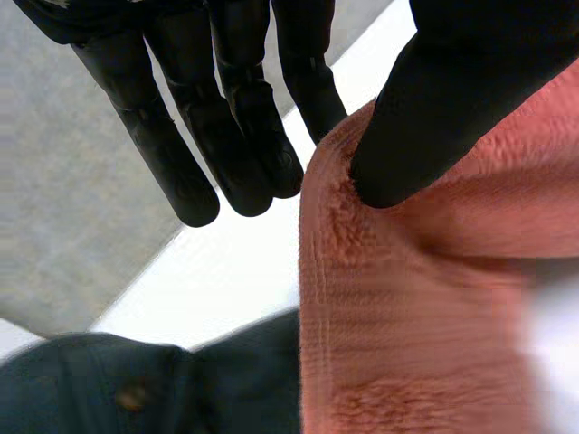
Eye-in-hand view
How far off is the surface at (86, 104) from whoever took this picture?
Answer:
55.9 centimetres
What's the distance to the surface at (111, 268) from the camera position?
Answer:
63.5 centimetres
dist the surface at (111, 268) to the surface at (86, 104)?
Answer:
28.1 centimetres
What's farther from the viewpoint: the surface at (149, 404) or the surface at (149, 208)?
Answer:
the surface at (149, 208)
